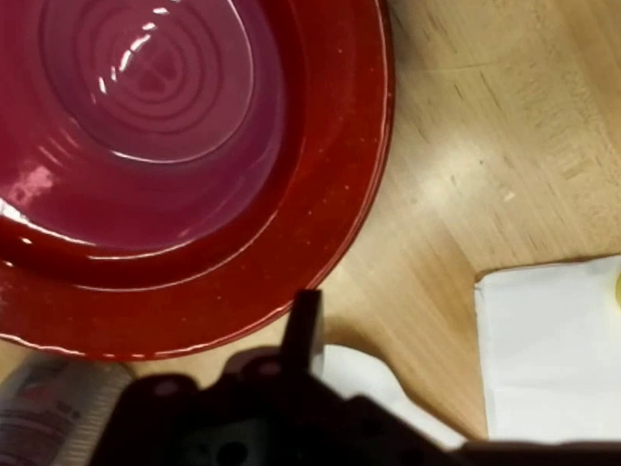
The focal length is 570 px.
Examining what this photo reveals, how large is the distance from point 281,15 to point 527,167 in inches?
4.68

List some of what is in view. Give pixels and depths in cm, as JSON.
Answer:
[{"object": "spoon", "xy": [367, 380], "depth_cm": 29.0}, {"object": "bowl", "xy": [111, 195], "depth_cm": 26.1}]

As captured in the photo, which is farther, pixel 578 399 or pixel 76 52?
pixel 578 399

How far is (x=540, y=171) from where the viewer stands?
0.780 ft

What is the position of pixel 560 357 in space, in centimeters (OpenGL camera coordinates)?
(12.8, -6.4, -27.7)

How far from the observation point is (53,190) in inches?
10.38

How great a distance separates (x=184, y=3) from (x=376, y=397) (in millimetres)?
205

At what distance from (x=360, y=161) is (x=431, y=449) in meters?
0.150

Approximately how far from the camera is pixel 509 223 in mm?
250

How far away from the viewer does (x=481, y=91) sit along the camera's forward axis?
22.7 cm

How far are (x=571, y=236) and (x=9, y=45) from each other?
9.81 inches

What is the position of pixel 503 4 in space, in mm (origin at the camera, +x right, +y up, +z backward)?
(73, 87, -212)

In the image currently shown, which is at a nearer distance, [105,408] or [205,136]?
[205,136]

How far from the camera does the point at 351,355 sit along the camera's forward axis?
0.281 metres

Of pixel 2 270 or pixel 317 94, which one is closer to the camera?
pixel 317 94

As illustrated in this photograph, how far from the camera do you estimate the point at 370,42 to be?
20.1cm

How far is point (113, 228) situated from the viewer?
0.267m

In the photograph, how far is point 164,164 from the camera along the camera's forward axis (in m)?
0.251
